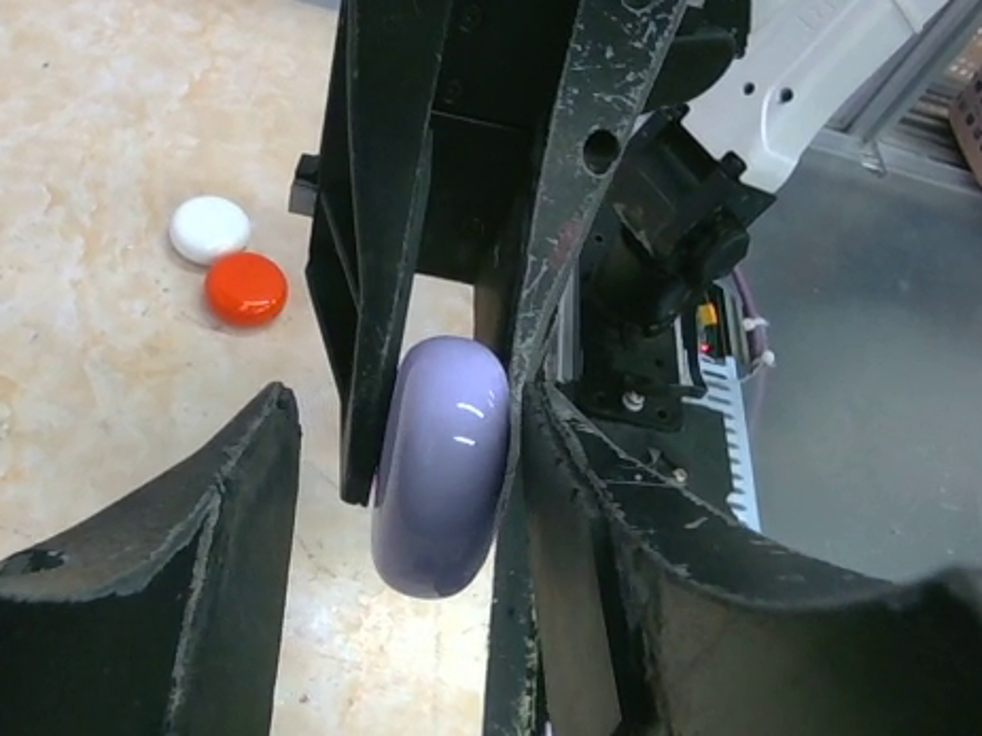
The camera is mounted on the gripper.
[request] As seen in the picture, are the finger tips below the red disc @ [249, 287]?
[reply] Yes.
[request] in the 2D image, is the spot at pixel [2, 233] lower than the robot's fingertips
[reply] No.
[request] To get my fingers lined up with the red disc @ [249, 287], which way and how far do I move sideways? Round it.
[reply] Approximately 10 centimeters to the left.
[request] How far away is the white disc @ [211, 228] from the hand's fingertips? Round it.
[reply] The gap is 39 centimeters.
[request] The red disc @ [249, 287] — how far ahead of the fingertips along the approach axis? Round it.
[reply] I'd say 24 centimeters.
